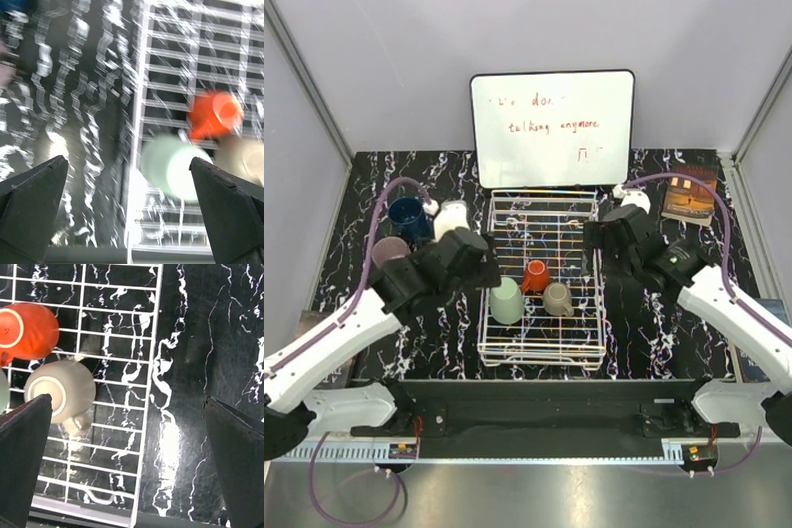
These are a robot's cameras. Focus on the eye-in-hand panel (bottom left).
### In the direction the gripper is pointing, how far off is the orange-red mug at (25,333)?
About 11.0 cm.

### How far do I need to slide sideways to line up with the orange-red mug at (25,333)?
My estimate is 9.8 cm left.

